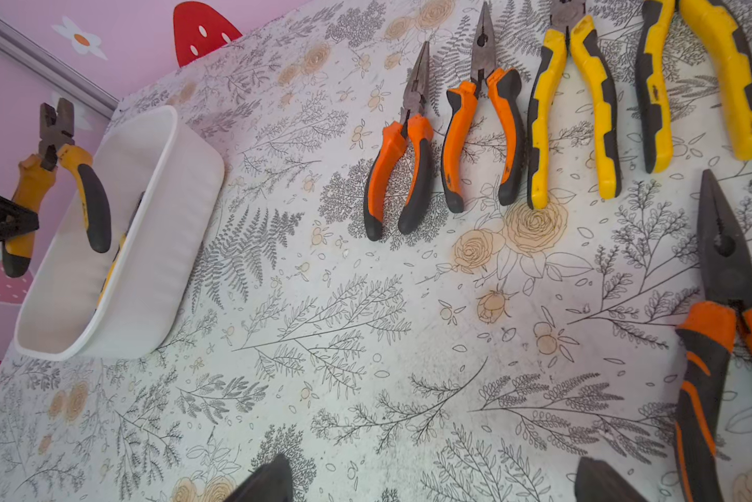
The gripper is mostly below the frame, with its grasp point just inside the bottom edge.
Compared with the fingertips, the yellow-handled pliers near column 572, row 31 sit off to the side by 0.09 meters to the right.
The yellow-handled pliers near column 572, row 31 are at a depth of 0.23 meters.
The approach-axis offset between the TCP and the yellow-and-black pliers near column 707, row 16 is 0.18 meters.
Centering the tool tip on the yellow-and-black pliers near column 707, row 16 calls for a sideways translation of 0.16 meters to the right.
